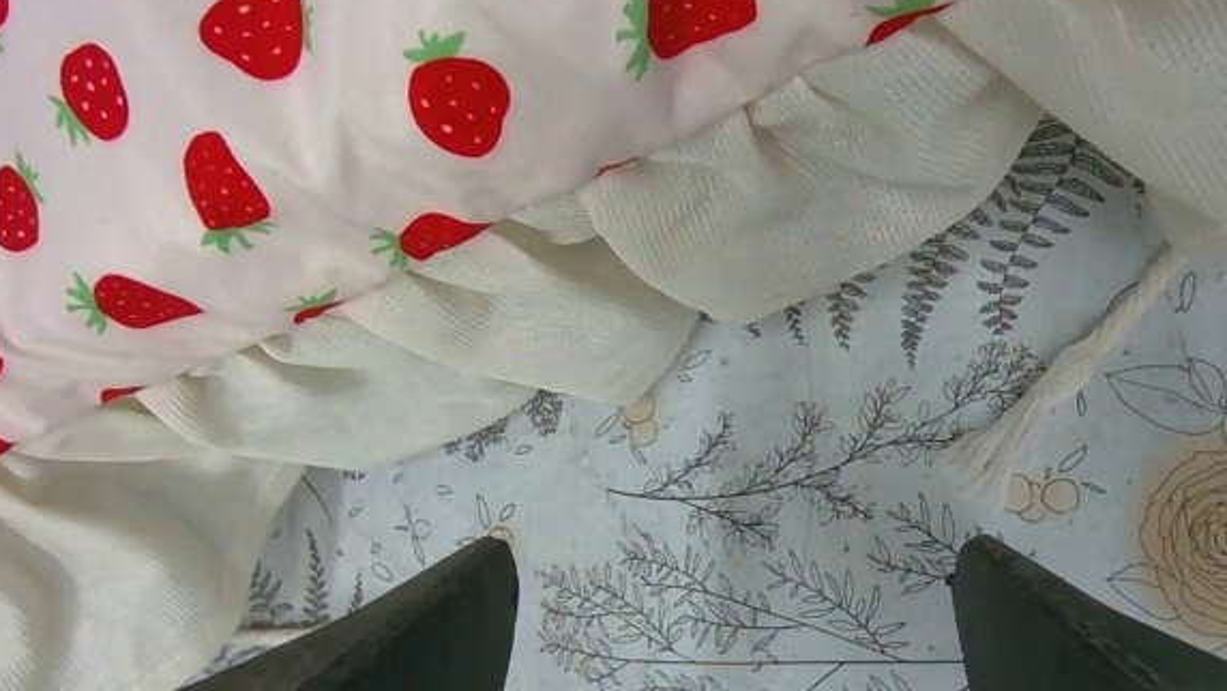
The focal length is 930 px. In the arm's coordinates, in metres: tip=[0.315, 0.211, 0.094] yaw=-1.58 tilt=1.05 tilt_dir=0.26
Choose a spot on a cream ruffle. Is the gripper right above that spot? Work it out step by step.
Cream ruffle: pixel (31, 593)
Going straight down, the gripper lands at: (891, 555)
Gap right in the image: about -0.188 m
Gap up in the image: about -0.009 m
Image right, in the arm's axes = (cos(yaw), sin(yaw)) = (cos(-1.58), sin(-1.58)) = (-0.009, -1.000)
Image up, in the arm's axes = (-sin(yaw), cos(yaw)) = (1.000, -0.009)
Move = gap right * image right + gap up * image up = -0.188 * (-0.009, -1.000) + (-0.009) * (1.000, -0.009) = (-0.007, 0.188) m
New position = tip + move = (0.315, 0.211) + (-0.007, 0.188) = (0.308, 0.399) m
Length of the move = sqrt((-0.007)^2 + 0.188^2) = 0.188 m
Lined up (within 0.02 m)? 0.188 >= 0.02, so no
